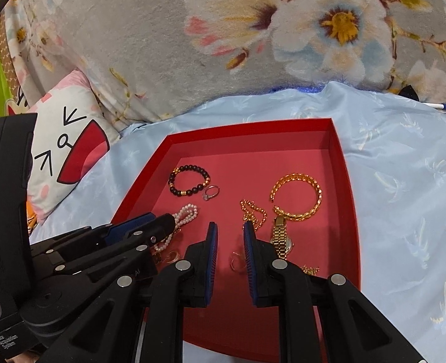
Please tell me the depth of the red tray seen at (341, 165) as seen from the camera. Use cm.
15.7 centimetres
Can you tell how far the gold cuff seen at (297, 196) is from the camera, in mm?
196 millimetres
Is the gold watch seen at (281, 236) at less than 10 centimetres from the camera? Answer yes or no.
No
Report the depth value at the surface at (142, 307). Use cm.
6.3 centimetres
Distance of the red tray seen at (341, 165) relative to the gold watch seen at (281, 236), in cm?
8.9 centimetres
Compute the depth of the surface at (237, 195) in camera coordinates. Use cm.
22.6 centimetres
